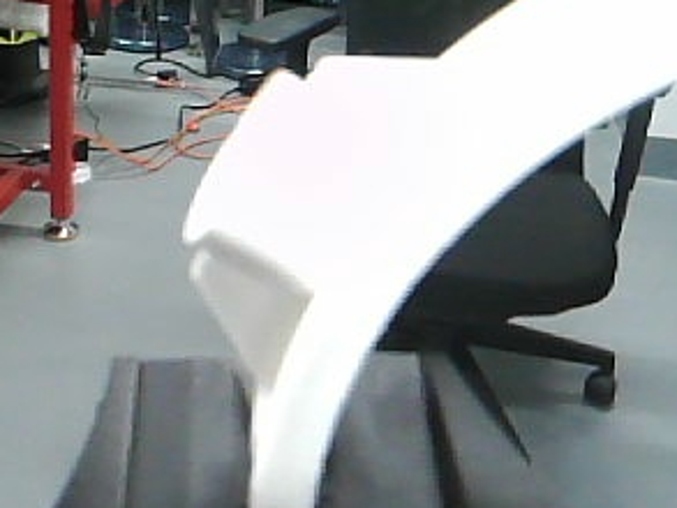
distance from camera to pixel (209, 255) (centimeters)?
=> Approximately 9.2 cm
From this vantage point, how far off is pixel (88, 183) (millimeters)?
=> Approximately 2672 mm
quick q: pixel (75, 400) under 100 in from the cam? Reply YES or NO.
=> YES
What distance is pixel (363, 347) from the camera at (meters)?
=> Approximately 0.084 m
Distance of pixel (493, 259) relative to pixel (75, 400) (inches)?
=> Approximately 29.8 in
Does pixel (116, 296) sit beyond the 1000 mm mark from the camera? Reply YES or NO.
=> YES
